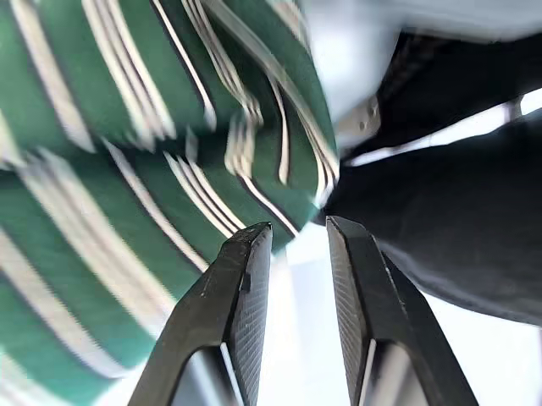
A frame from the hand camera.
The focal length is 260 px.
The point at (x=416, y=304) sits 5.9 centimeters from the camera.
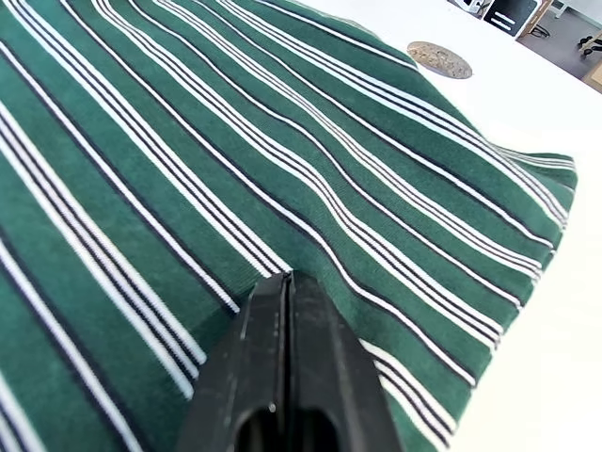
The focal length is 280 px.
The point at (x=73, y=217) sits 10.4 centimeters from the camera.
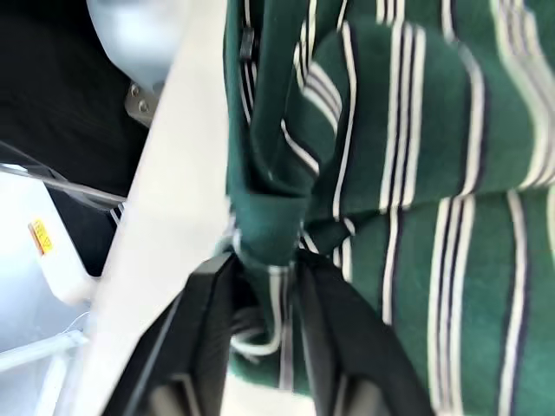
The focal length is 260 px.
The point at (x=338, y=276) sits 7.3 centimeters from the camera.
